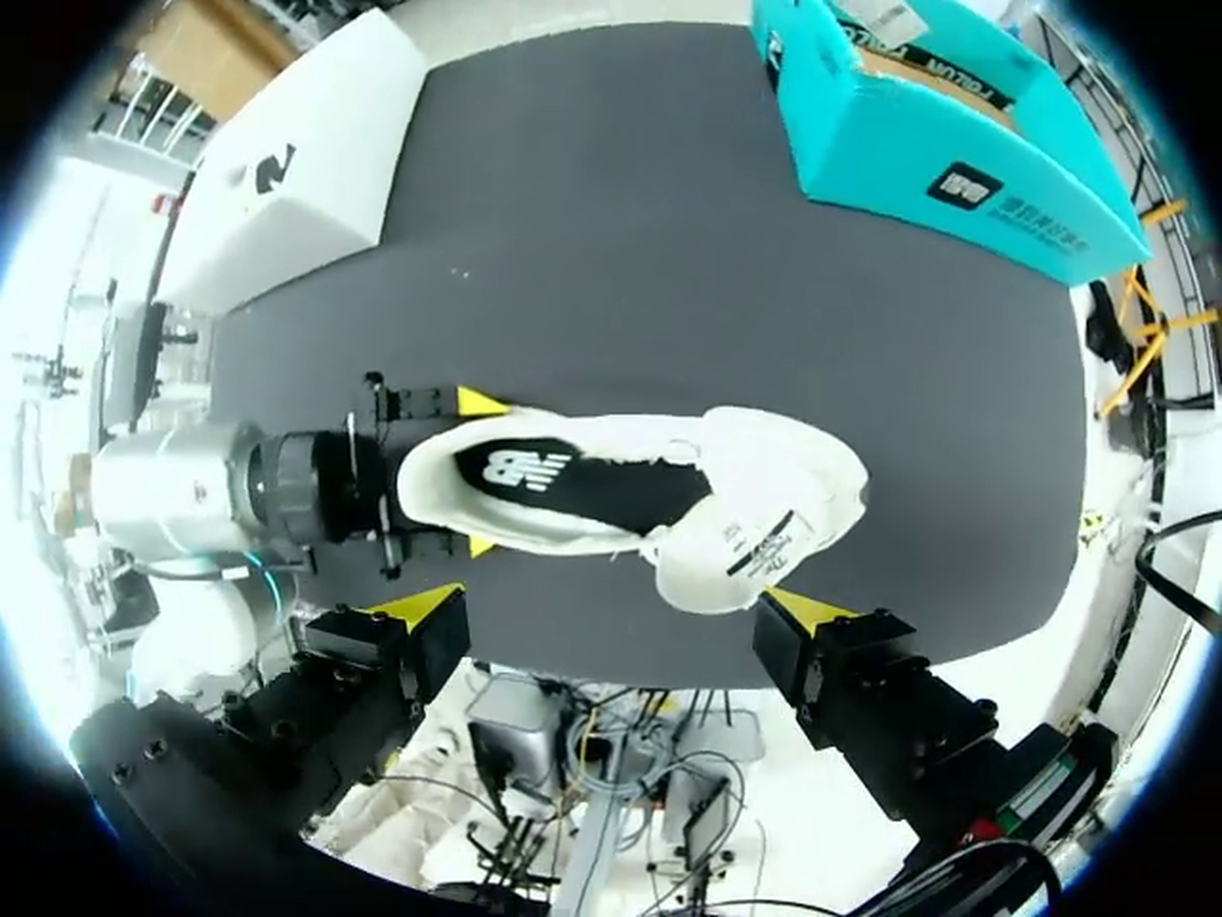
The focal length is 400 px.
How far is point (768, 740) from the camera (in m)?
0.995
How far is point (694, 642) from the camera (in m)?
0.294
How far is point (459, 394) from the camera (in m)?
0.261
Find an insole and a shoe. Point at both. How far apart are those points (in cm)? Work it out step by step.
Insole: pixel (638, 497), depth ≈ 26.0 cm
Shoe: pixel (558, 497), depth ≈ 26.8 cm
Difference in the image plane ≈ 5.3 cm
Depth difference = 26.8 − 26.0 = 0.8 cm
Distance = √(difference in the image plane² + depth difference²) = √(5.3² + 0.8²) = 5.4 cm
